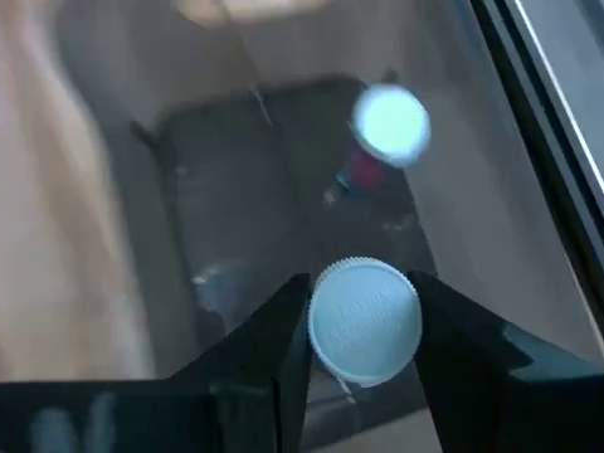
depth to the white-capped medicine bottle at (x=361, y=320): 86 millimetres.
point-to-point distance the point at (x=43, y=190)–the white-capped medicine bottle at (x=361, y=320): 177 millimetres.
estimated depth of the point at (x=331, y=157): 213 millimetres.
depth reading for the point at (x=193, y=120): 210 millimetres.
